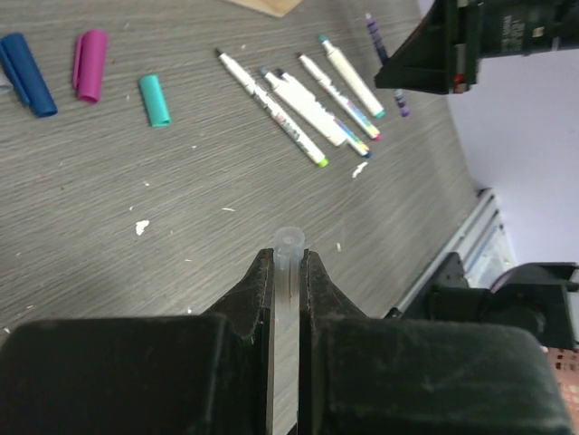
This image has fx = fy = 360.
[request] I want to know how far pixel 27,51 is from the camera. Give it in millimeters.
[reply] 181 millimeters
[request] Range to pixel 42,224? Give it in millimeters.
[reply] 184 millimeters
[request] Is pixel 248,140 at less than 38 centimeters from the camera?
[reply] Yes
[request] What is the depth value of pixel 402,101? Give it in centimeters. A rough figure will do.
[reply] 43 centimeters
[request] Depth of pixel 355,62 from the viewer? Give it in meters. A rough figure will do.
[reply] 0.39 meters
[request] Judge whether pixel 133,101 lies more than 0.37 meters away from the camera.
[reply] No
